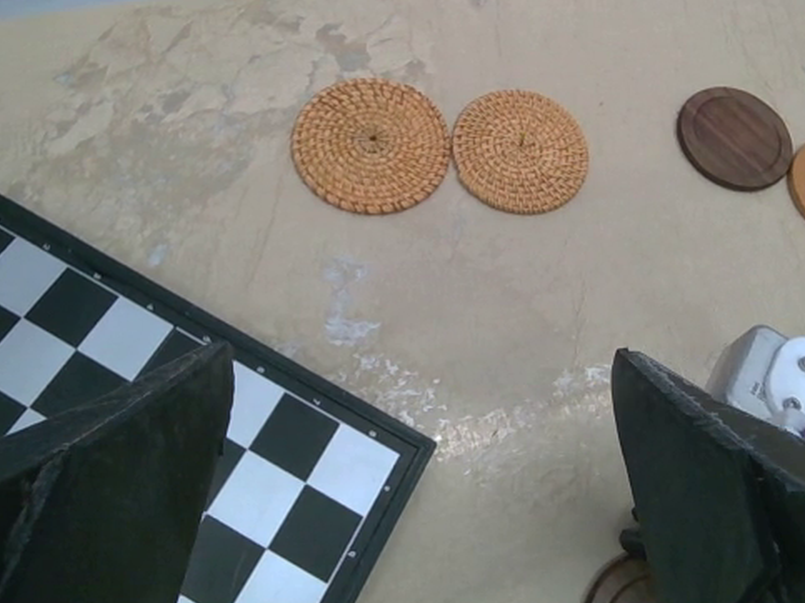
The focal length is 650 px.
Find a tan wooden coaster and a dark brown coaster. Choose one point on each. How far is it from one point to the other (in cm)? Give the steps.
Tan wooden coaster: at (370, 139), depth: about 44.2 cm
Dark brown coaster: at (734, 135), depth: about 48.4 cm
Difference in the image plane: about 26.6 cm
Depth difference = 48.4 - 44.2 = 4.2 cm
Total distance = sqrt(difference in the image plane^2 + depth difference^2) = sqrt(26.6^2 + 4.2^2) = 26.9 cm
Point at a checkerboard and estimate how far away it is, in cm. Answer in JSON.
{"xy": [34, 325], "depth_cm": 34.7}
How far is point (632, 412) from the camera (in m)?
0.13
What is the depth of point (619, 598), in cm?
35.1
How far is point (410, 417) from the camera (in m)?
0.38
